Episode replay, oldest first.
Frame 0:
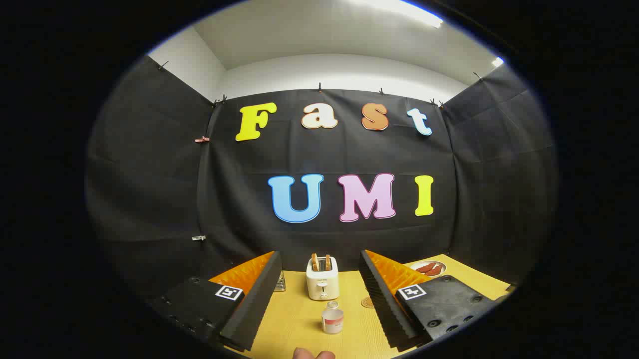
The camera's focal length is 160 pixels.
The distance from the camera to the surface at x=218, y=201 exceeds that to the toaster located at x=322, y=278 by 14 inches.
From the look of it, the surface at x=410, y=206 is 36 inches from the camera.
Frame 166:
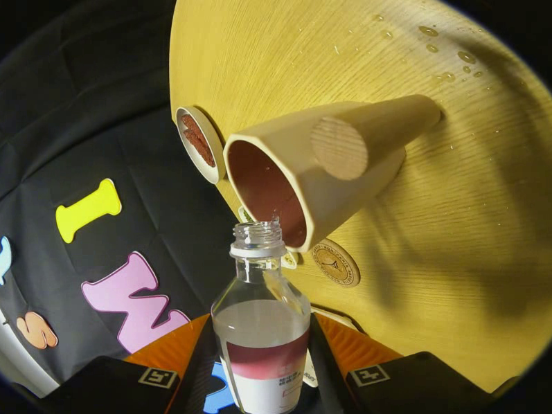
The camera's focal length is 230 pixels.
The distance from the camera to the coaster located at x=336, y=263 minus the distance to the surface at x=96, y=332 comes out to -6 inches.
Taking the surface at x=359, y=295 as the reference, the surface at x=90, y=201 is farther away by 12 inches.
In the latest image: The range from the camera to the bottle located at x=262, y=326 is 4 inches.
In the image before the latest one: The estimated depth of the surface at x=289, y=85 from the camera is 42 inches.
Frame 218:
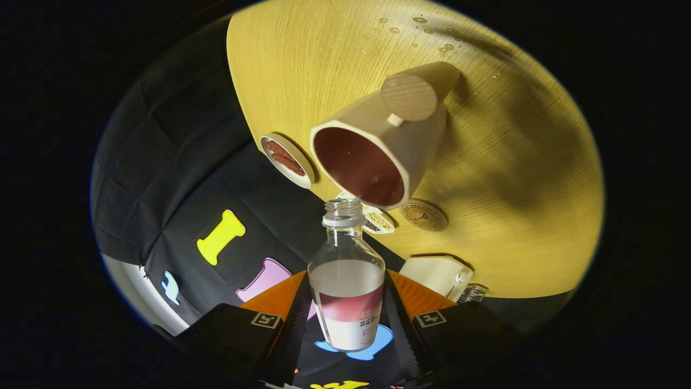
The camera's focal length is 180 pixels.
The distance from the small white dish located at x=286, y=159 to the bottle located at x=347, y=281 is 18 inches.
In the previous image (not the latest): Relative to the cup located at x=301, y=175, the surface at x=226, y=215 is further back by 24 inches.
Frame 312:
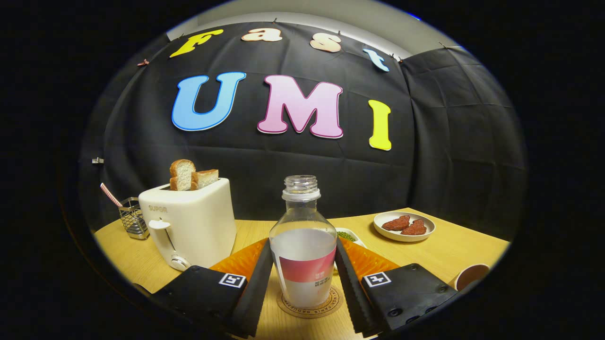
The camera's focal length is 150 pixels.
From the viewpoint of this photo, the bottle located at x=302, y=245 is 4 inches away.
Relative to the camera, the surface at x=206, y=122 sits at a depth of 17 inches.
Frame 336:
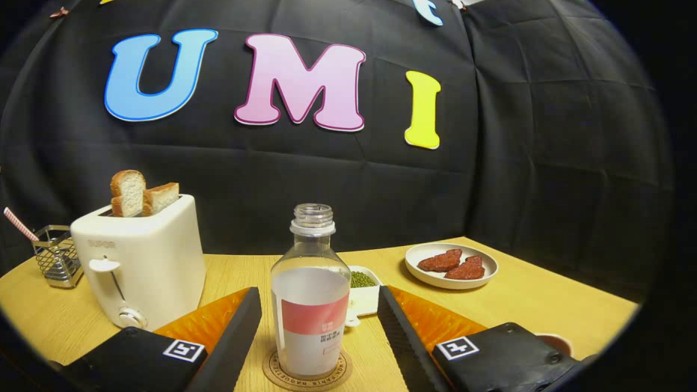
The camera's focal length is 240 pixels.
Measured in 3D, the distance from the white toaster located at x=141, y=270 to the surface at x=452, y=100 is 40 inches.
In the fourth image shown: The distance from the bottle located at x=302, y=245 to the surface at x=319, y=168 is 19 inches.
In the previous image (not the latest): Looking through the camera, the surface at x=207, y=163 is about 18 inches away.
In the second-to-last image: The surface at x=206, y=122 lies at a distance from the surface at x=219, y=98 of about 4 inches.
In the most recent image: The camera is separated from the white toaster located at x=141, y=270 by 6 inches.
